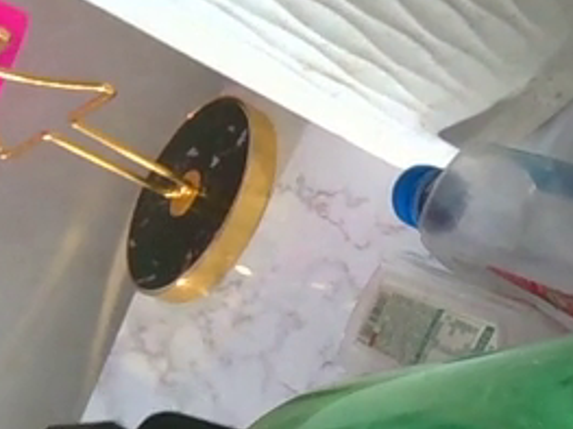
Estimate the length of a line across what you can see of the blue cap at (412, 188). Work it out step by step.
True span ≈ 2.6 cm
Opposite edges: (399, 218), (422, 167)
Span in pixels = √((422 - 399)² + (218 - 167)²) = 56 px
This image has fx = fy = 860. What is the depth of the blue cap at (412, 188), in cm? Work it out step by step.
Depth = focal length · true span / span in pixels = 860 · 2.6 / 56 = 39.9 cm
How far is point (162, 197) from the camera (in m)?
0.628
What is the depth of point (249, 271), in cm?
55.2
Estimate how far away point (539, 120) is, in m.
0.403
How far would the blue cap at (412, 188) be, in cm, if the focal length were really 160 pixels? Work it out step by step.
Depth = focal length · true span / span in pixels = 160 · 2.6 / 56 = 7.4 cm
